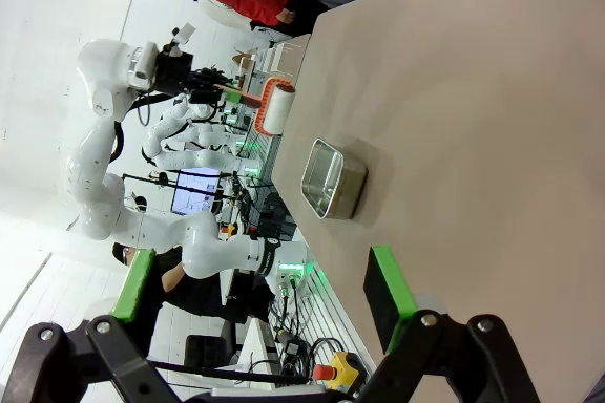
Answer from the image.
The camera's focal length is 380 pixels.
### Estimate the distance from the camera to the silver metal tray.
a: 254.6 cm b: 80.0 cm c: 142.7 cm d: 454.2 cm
b

